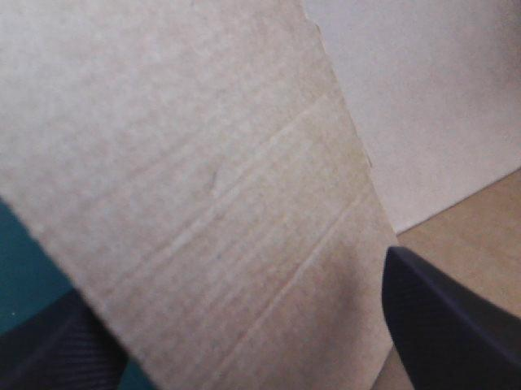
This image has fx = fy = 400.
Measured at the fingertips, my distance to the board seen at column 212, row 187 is 3.9 cm.
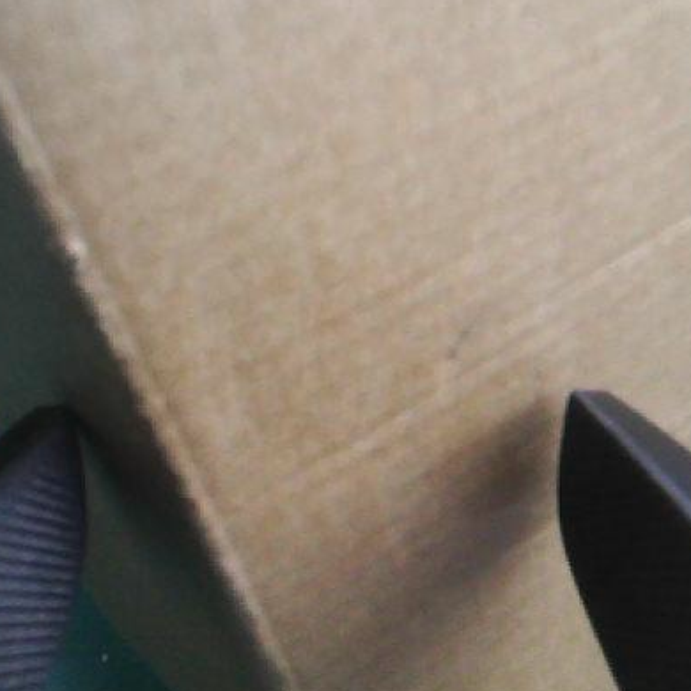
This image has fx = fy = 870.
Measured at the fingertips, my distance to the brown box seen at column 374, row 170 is 4.4 cm.
